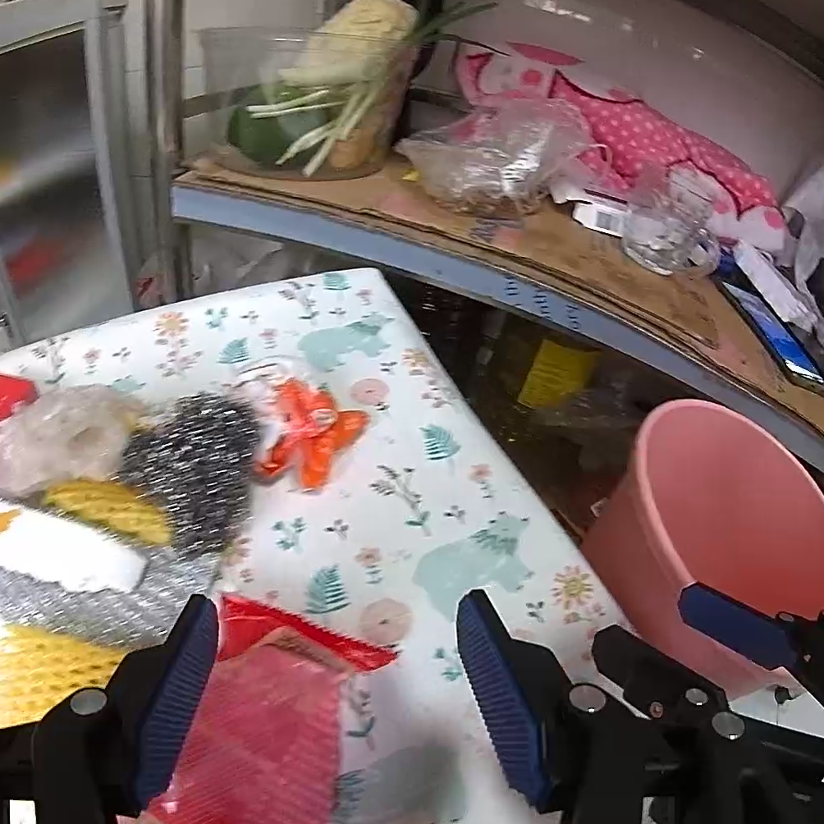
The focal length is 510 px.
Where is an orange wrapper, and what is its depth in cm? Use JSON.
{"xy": [313, 436], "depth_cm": 22.9}
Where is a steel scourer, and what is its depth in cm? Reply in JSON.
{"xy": [194, 464], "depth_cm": 19.3}
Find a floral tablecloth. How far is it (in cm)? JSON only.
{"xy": [411, 542], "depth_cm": 23.6}
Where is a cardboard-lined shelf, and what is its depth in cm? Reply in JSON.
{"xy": [551, 247], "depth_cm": 37.1}
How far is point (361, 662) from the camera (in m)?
0.182
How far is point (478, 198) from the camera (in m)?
0.373
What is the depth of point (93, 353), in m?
0.288
